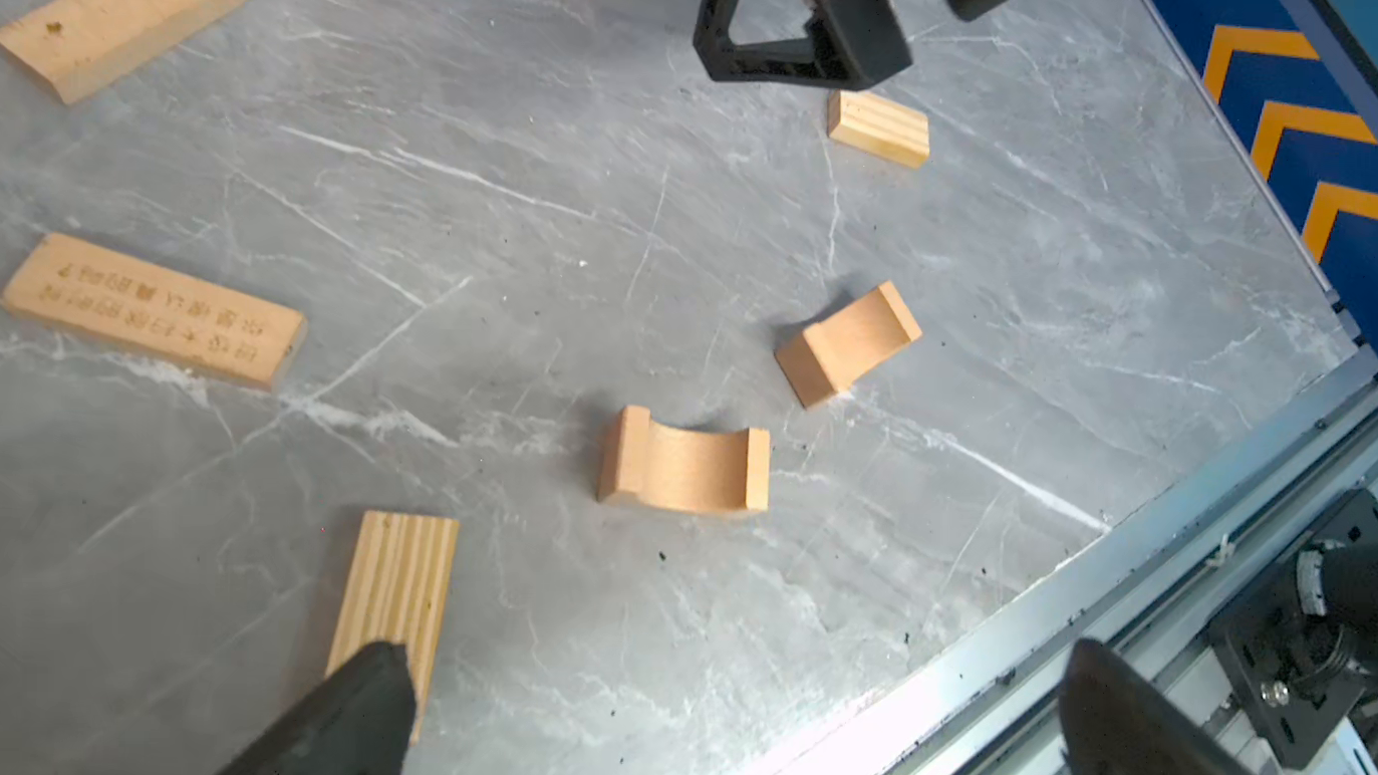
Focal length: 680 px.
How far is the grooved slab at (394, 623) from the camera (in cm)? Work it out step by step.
True size ~ 3.0 cm
Opposite edges: (338, 614), (440, 632)
Apparent size = sqrt((440 - 338)**2 + (632 - 614)**2) = 104 px
Distance = focal length * true size / apparent size = 680 * 3.0 / 104 = 19.6 cm
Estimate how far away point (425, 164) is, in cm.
28.4
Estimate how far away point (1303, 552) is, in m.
0.394
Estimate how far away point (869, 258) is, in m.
0.362
